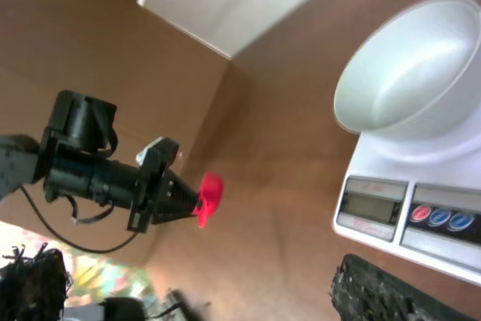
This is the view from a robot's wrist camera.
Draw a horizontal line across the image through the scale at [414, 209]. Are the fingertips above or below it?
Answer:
Below
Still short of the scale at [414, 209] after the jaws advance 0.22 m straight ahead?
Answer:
No
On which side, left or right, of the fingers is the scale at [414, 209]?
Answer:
right
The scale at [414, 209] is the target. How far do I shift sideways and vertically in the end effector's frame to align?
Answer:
0.176 m right and 0.067 m down
